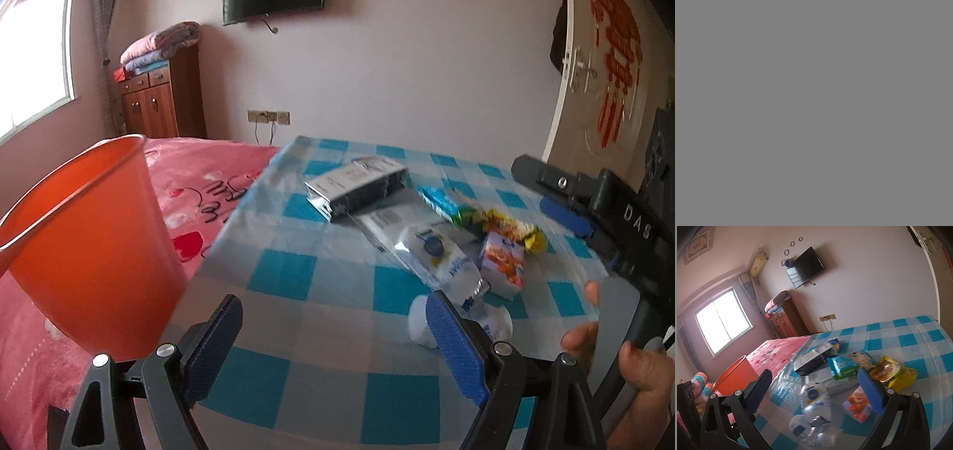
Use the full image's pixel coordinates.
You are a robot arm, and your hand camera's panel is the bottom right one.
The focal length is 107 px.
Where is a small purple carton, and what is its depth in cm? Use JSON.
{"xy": [856, 405], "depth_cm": 13.9}
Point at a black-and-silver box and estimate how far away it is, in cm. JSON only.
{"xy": [813, 361], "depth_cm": 29.6}
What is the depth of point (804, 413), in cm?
15.4
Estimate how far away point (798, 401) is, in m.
0.225
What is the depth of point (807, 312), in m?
2.027
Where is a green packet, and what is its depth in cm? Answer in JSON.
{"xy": [849, 366], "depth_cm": 20.8}
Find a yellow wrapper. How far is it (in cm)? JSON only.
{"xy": [894, 372], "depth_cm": 14.3}
